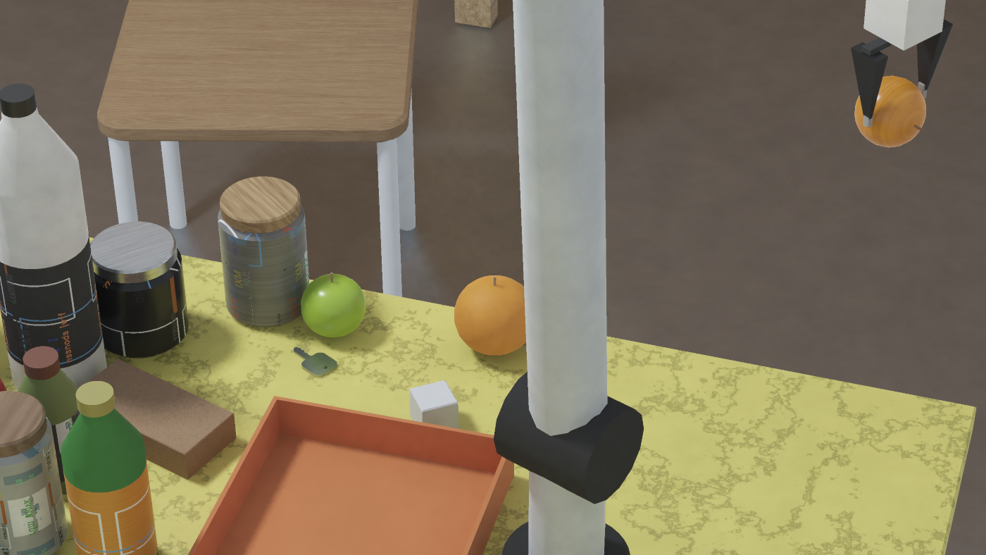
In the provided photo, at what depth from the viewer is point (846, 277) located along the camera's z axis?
12.014 ft

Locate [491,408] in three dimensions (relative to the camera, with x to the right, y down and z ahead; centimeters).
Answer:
(-0.1, 12.0, 209.9)

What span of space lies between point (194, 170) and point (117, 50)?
1.915ft

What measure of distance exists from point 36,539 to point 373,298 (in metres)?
0.456

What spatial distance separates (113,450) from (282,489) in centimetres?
21.9

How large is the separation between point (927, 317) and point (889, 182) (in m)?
0.369

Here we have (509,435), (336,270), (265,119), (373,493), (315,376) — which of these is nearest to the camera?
(509,435)

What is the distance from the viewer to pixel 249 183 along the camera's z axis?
2165mm

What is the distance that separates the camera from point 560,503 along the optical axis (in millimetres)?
1821

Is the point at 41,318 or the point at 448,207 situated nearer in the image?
the point at 41,318

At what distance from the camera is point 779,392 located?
2.115 metres

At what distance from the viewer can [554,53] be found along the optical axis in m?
1.546

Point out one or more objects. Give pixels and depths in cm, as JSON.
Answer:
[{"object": "key", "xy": [316, 363], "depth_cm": 214.7}, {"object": "block", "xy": [434, 405], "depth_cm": 204.9}]

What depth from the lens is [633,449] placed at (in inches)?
71.64

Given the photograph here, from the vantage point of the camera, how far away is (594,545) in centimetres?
186.1

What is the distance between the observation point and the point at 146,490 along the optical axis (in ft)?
6.155

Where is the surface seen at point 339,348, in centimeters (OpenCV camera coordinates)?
(-14.6, 6.7, 217.0)

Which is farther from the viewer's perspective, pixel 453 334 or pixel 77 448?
pixel 453 334
